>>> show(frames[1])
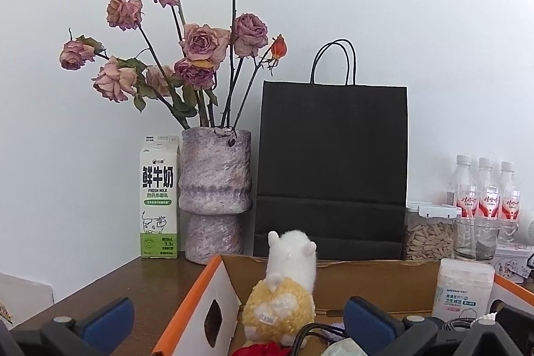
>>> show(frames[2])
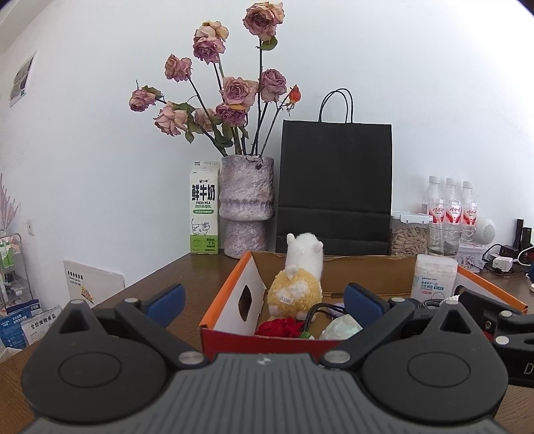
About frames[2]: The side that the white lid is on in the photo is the right.
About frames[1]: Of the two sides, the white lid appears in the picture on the right.
